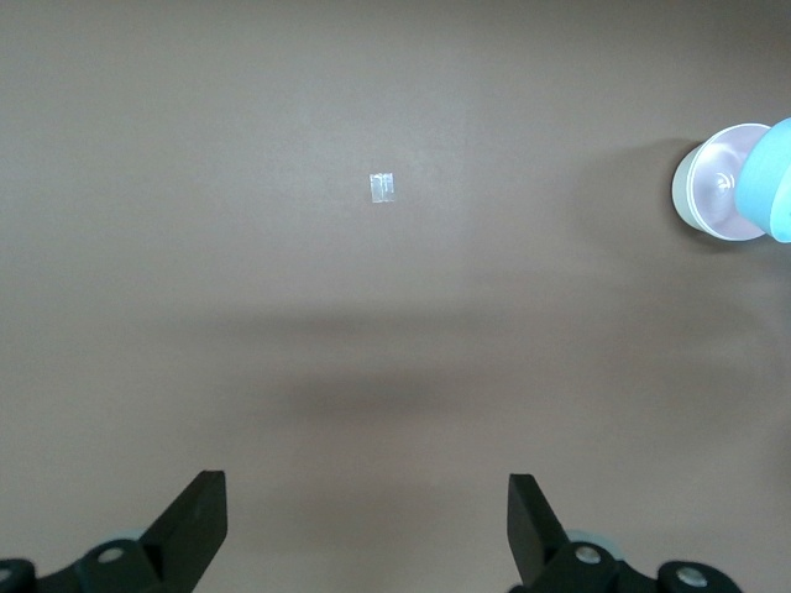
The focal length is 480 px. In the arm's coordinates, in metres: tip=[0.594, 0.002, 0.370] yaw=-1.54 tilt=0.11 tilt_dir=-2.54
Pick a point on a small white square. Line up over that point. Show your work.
Small white square: at (383, 192)
Spot straight below the gripper: (370, 298)
Error right in the picture ≈ 0.018 m
Error up in the picture ≈ 0.116 m
Picture right, in the arm's axes = (cos(yaw), sin(yaw)) = (cos(-1.54), sin(-1.54)) = (0.031, -1.000)
Picture up, in the arm's axes = (-sin(yaw), cos(yaw)) = (1.000, 0.031)
Move = error right × picture right + error up × picture up = 0.018 × (0.031, -1.000) + 0.116 × (1.000, 0.031) = (0.117, -0.014) m
Goal = tip + move = (0.594, 0.002) + (0.117, -0.014) = (0.711, -0.012) m
Length of the move = √(0.117² + (-0.014)²) = 0.118 m
Lined up before moving (within 0.02 m)? 0.118 ≥ 0.02, so no
